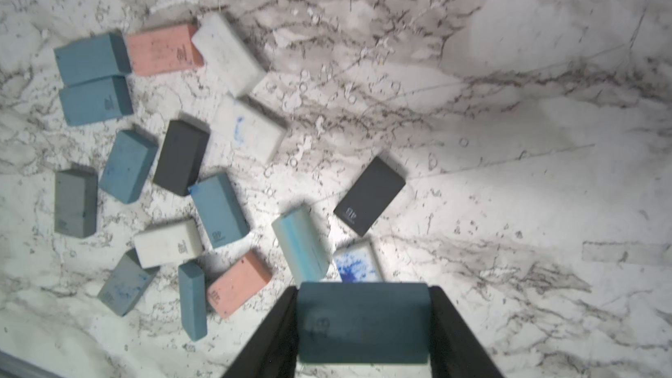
How far is the teal eraser at (91, 58) from the blue eraser at (132, 155)?
My estimate is 66 millimeters.
Estimate the actual length of the blue eraser at (132, 155).
close to 46 millimeters
What's the biggest dimension of the teal eraser at (91, 58)?
Estimated 49 millimeters.
